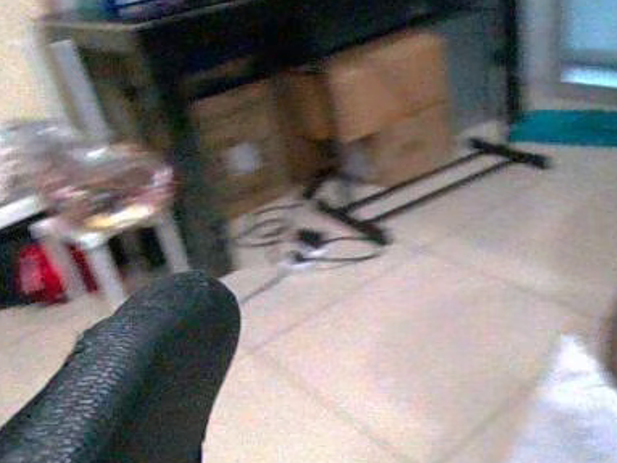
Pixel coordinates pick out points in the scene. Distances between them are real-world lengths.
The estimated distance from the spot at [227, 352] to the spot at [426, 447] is 44 inches.
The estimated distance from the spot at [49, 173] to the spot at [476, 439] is 45 inches.
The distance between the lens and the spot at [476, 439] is 44 inches.
